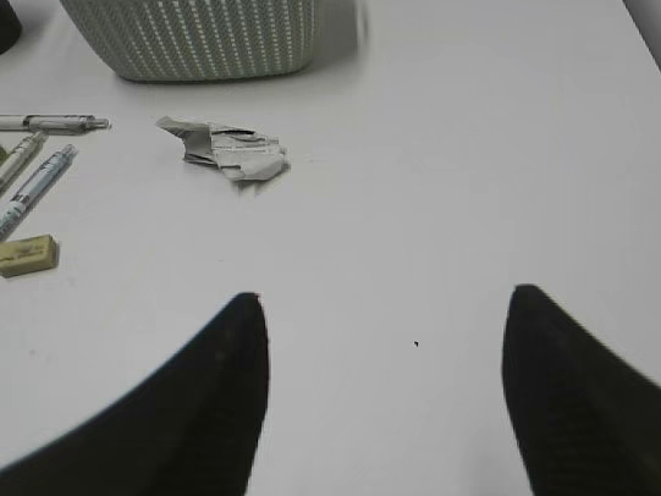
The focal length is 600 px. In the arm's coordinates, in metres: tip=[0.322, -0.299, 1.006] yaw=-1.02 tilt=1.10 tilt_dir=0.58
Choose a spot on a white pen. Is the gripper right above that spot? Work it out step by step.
White pen: at (31, 143)
Spot straight below the gripper: below the image
Gap right in the image: about -0.274 m
Gap up in the image: about 0.275 m
Image right, in the arm's axes = (cos(yaw), sin(yaw)) = (cos(-1.02), sin(-1.02)) = (0.523, -0.852)
Image up, in the arm's axes = (-sin(yaw), cos(yaw)) = (0.852, 0.523)
Move = gap right * image right + gap up * image up = -0.274 * (0.523, -0.852) + 0.275 * (0.852, 0.523) = (0.091, 0.377) m
New position = tip + move = (0.322, -0.299) + (0.091, 0.377) = (0.413, 0.078) m
Distance to move = sqrt(0.091^2 + 0.377^2) = 0.388 m
Lined up (within 0.02 m)? 0.388 >= 0.02, so no
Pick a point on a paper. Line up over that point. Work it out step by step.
Paper: at (248, 155)
Spot straight below the gripper: below the image
Gap right in the image: about -0.106 m
Gap up in the image: about 0.251 m
Image right, in the arm's axes = (cos(yaw), sin(yaw)) = (cos(-1.02), sin(-1.02)) = (0.523, -0.852)
Image up, in the arm's axes = (-sin(yaw), cos(yaw)) = (0.852, 0.523)
Move = gap right * image right + gap up * image up = -0.106 * (0.523, -0.852) + 0.251 * (0.852, 0.523) = (0.158, 0.222) m
New position = tip + move = (0.322, -0.299) + (0.158, 0.222) = (0.480, -0.077) m
Distance to move = sqrt(0.158^2 + 0.222^2) = 0.272 m
Lined up already (within 0.02 m)? 0.272 >= 0.02, so no
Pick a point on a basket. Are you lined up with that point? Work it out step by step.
Basket: at (166, 9)
Spot straight below the gripper: below the image
Gap right in the image: about -0.161 m
Gap up in the image: about 0.336 m
Image right, in the arm's axes = (cos(yaw), sin(yaw)) = (cos(-1.02), sin(-1.02)) = (0.523, -0.852)
Image up, in the arm's axes = (-sin(yaw), cos(yaw)) = (0.852, 0.523)
Move = gap right * image right + gap up * image up = -0.161 * (0.523, -0.852) + 0.336 * (0.852, 0.523) = (0.202, 0.313) m
New position = tip + move = (0.322, -0.299) + (0.202, 0.313) = (0.524, 0.014) m
Distance to move = sqrt(0.202^2 + 0.313^2) = 0.373 m
Lined up (within 0.02 m)? 0.373 >= 0.02, so no
